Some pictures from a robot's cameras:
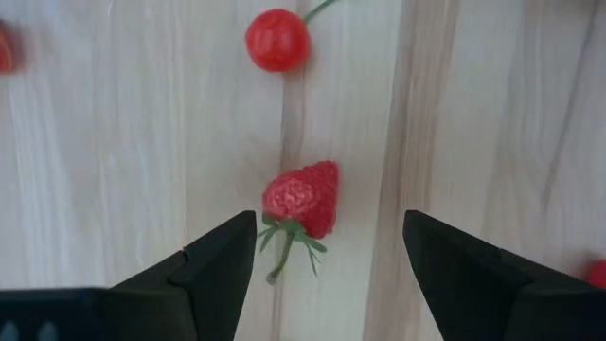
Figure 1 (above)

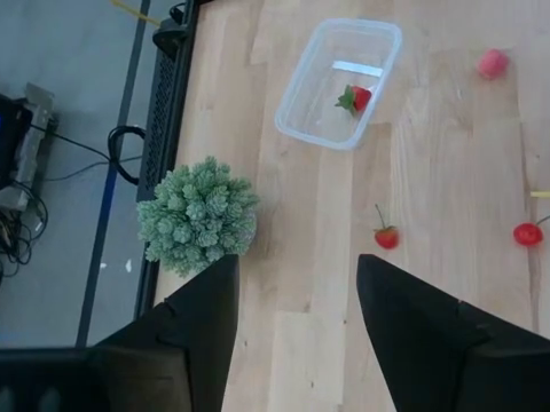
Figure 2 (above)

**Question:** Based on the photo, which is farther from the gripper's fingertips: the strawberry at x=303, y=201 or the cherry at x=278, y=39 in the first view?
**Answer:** the cherry

